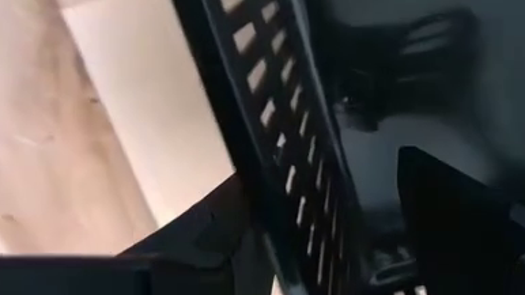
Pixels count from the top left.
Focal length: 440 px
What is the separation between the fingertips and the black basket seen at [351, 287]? 40 mm in a straight line.
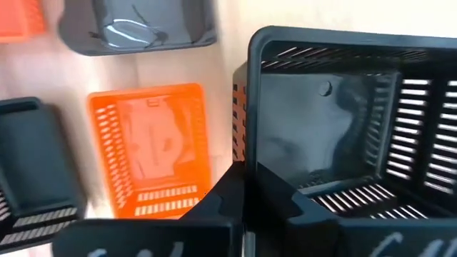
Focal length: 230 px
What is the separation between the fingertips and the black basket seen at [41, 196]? 305 mm in a straight line.
